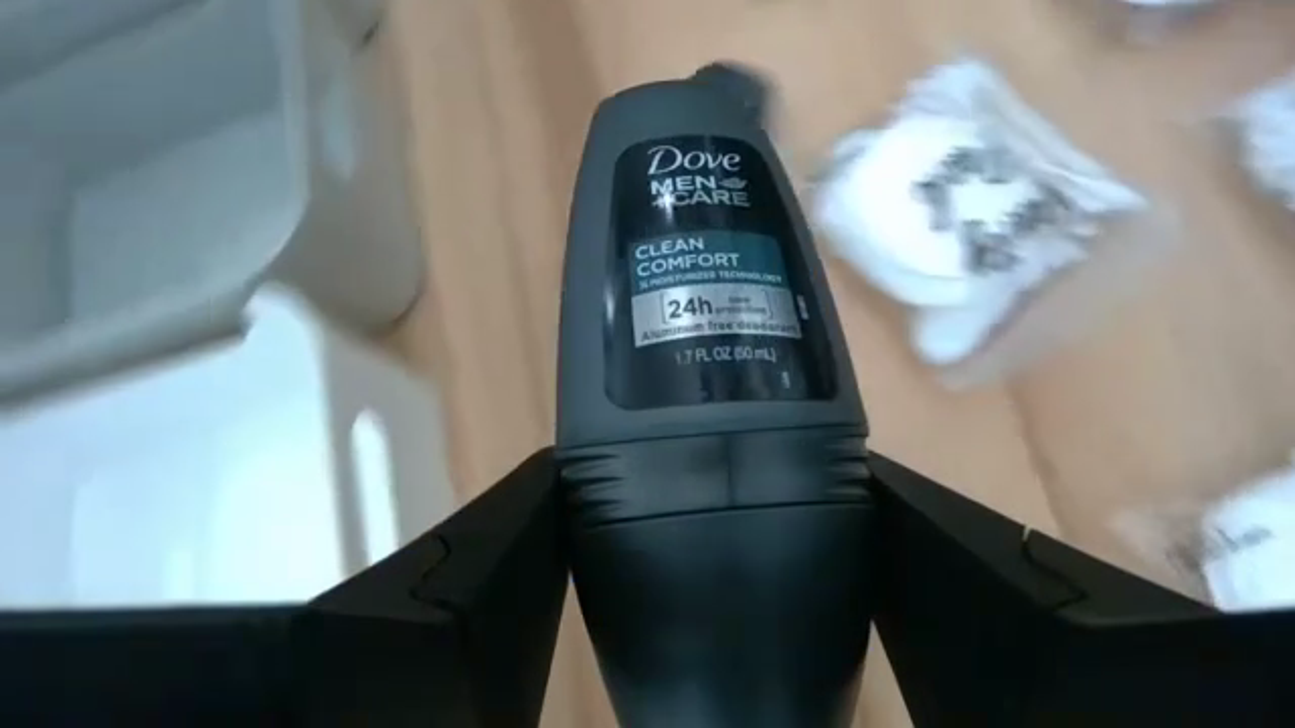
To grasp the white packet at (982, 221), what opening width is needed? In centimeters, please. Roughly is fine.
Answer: Edge to edge, the white packet at (982, 221) spans 10 centimeters.
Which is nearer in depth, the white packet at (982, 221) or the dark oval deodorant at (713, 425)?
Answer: Depth-wise, of the white packet at (982, 221) and the dark oval deodorant at (713, 425), the nearer is the dark oval deodorant.
